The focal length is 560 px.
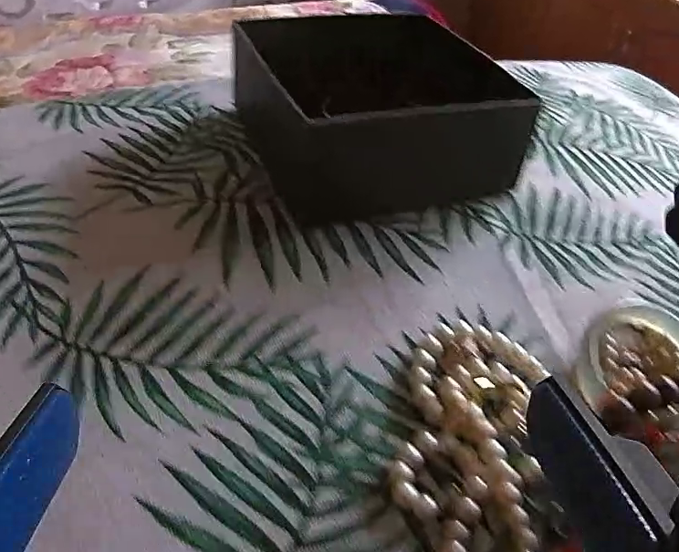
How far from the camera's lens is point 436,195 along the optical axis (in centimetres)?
26.8

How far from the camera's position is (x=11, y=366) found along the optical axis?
0.180 m

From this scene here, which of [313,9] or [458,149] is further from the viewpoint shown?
[313,9]

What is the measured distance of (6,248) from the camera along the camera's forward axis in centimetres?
22.3

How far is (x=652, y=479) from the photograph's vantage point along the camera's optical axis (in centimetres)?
7.6

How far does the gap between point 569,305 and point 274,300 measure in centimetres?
12.8

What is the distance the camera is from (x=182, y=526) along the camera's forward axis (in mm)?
151

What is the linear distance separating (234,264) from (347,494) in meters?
0.109

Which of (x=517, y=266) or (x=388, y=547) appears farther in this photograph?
(x=517, y=266)

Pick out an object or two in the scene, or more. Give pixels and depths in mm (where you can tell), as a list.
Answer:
- wooden cabinet (623,8): 1265 mm
- floral quilt (50,62): 1003 mm
- pale green bangle (642,347)
- black open box (383,114)
- cream pearl strand (464,470)

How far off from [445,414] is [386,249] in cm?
8.9

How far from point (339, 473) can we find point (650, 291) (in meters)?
0.177

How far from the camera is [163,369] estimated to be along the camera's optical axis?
19.0 cm

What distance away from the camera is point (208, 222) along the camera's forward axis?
0.251m

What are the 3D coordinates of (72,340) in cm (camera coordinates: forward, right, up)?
(19.3, -9.9, -2.6)

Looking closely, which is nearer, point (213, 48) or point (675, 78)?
point (213, 48)

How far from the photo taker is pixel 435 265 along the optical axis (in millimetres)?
246

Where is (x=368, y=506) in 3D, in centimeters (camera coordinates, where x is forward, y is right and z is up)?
(16.3, 0.9, -7.1)
